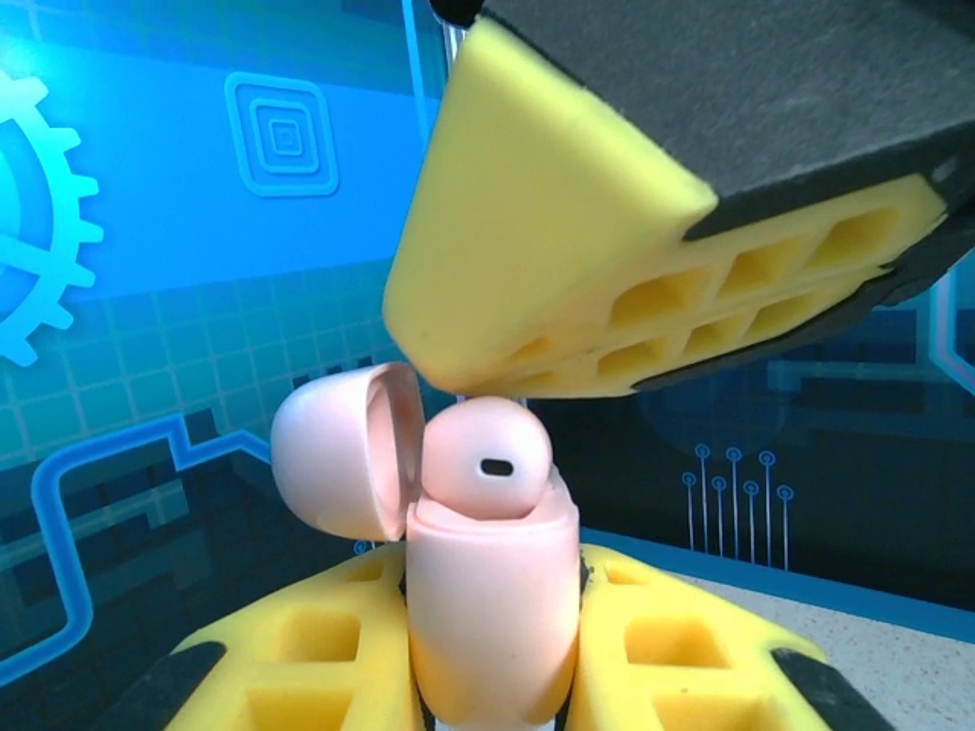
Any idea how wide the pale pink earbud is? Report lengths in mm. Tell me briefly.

Approximately 15 millimeters.

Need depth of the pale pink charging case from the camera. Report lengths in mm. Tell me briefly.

Roughly 67 millimeters from the viewpoint.

